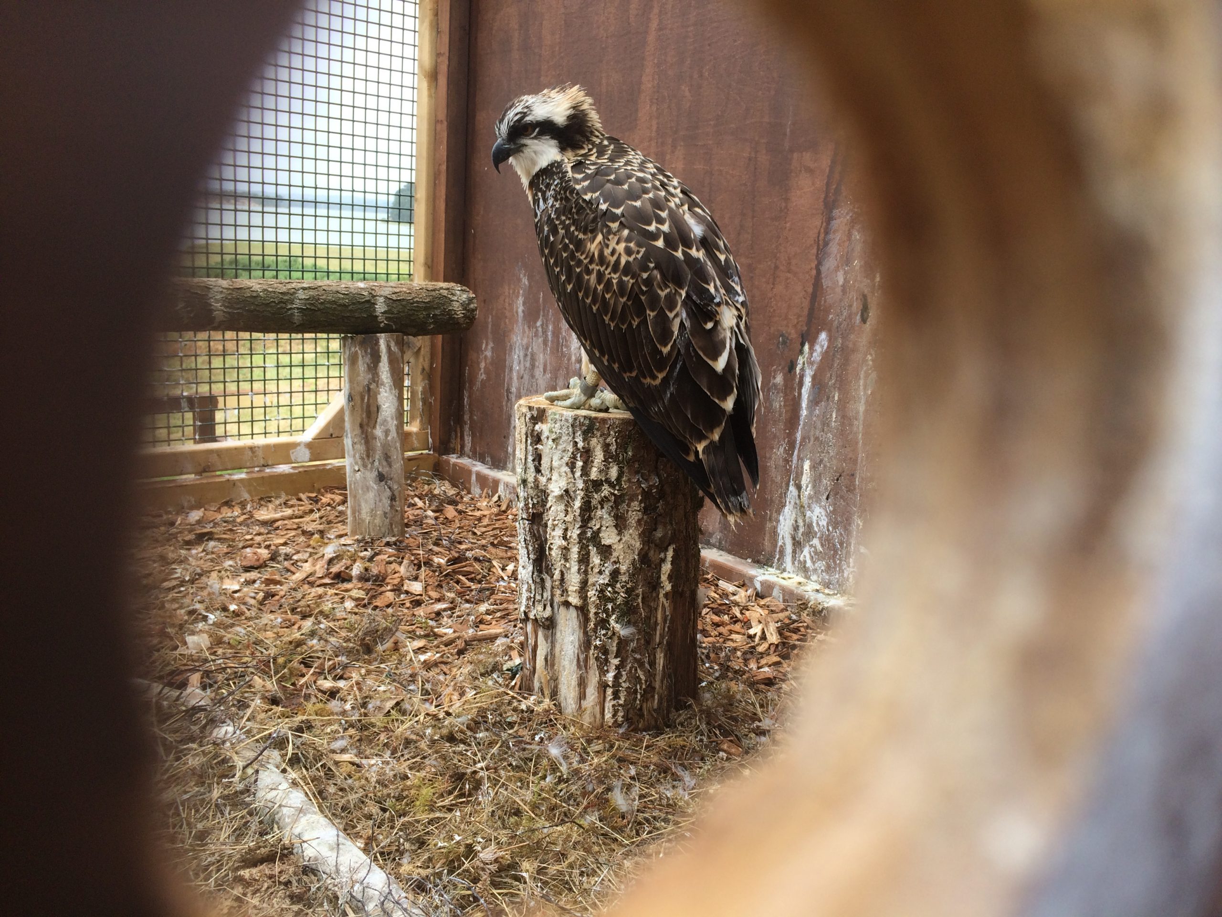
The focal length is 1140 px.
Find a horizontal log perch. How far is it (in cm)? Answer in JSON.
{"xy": [318, 307], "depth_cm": 192.7}
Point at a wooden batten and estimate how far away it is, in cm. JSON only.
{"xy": [254, 454], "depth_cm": 223.3}
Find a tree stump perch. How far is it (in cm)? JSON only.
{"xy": [605, 568], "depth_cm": 140.9}
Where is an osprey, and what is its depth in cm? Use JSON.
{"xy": [639, 291], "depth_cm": 141.9}
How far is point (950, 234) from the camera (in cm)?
76.3
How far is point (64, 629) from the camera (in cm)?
64.0
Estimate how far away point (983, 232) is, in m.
0.752
